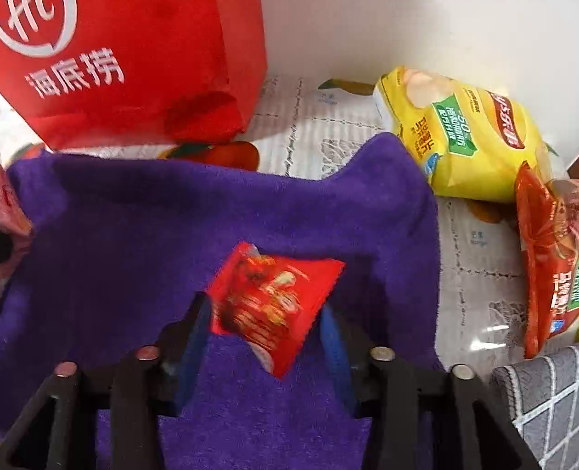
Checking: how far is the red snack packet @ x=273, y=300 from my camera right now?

10.7 cm

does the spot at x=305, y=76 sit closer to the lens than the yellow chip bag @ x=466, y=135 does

no

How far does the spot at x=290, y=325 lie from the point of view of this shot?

10.0 cm

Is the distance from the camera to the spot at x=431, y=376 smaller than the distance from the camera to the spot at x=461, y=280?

yes

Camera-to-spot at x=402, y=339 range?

11.8 cm

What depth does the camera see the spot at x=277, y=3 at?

17.9 cm

